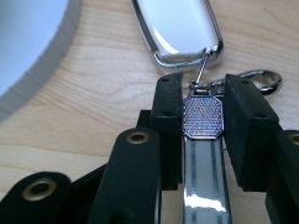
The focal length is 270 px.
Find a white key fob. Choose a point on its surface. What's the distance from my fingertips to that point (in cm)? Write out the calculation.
Where the fingertips would meet: at (202, 103), depth ≈ 11.2 cm
White key fob: at (175, 14), depth ≈ 14.7 cm
Forward = object depth − fingertip depth = 14.7 − 11.2 = 3.5 cm
Right of the fingertips ≈ -1.2 cm
Down from the fingertips ≈ -4.7 cm
Total distance = √(forward² + right² + down²) = √(3.5² + (-1.2)² + (-4.7)²) = 6.0 cm
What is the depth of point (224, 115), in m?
0.102
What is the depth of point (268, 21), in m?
0.157
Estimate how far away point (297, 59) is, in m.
0.145
